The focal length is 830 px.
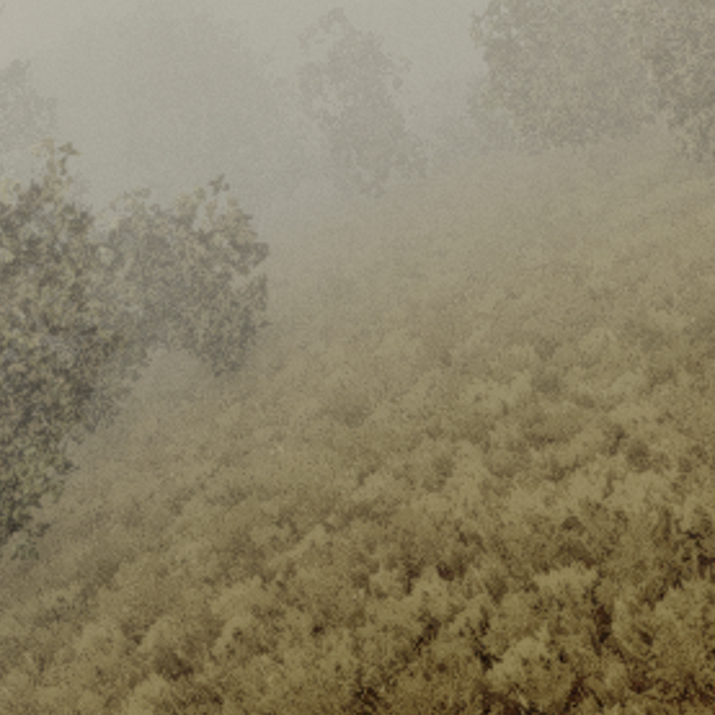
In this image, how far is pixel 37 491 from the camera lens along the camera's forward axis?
11.0 meters

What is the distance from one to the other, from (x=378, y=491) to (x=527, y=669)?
12.7 ft

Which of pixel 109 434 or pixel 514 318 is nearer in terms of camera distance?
pixel 514 318

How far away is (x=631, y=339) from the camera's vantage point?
32.4ft

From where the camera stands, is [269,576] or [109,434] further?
[109,434]

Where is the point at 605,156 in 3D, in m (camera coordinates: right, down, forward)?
(6.88, -5.63, 22.18)

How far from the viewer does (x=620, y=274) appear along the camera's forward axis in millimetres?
12184

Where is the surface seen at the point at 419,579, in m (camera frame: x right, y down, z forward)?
(0.59, 2.01, 7.80)

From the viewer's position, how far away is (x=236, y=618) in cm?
801

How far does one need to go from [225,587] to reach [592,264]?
7911 millimetres

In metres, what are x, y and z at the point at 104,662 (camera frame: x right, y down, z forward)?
(-2.42, 2.89, 8.36)

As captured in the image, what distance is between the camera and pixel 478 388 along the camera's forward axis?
10.5 metres

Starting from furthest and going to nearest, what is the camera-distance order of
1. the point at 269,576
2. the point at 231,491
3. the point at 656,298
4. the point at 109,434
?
the point at 109,434 → the point at 231,491 → the point at 656,298 → the point at 269,576

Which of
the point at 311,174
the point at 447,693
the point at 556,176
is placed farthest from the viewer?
the point at 311,174

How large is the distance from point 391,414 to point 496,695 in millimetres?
5783

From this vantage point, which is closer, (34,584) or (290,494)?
(290,494)

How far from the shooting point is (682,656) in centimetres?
560

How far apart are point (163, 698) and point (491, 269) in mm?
10137

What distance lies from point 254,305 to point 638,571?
11911mm

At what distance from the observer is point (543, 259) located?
14.6m

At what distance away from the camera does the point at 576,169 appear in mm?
20921
